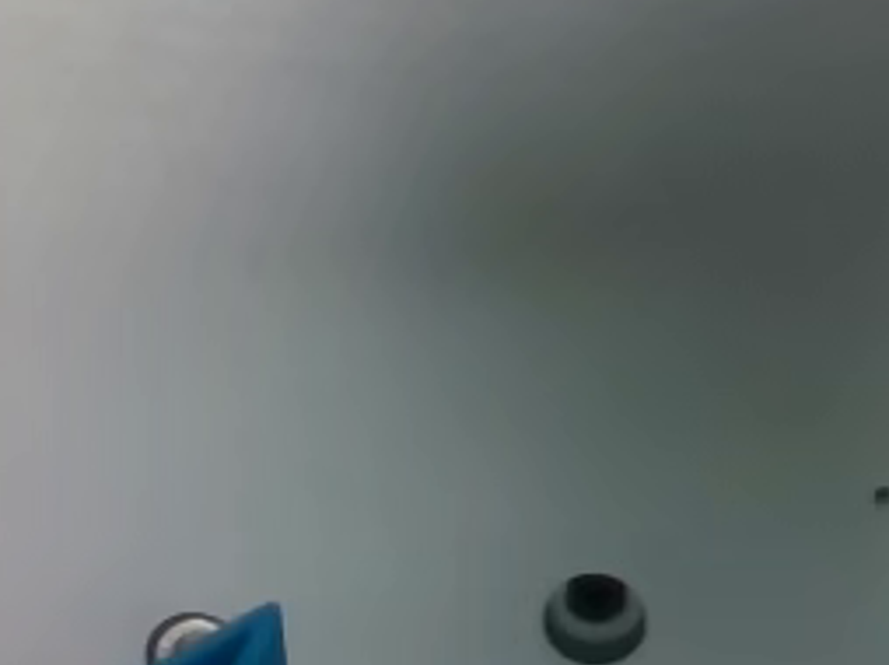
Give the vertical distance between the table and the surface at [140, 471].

Its height is 0.0 cm.

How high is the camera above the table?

The camera is at 34.0 cm.

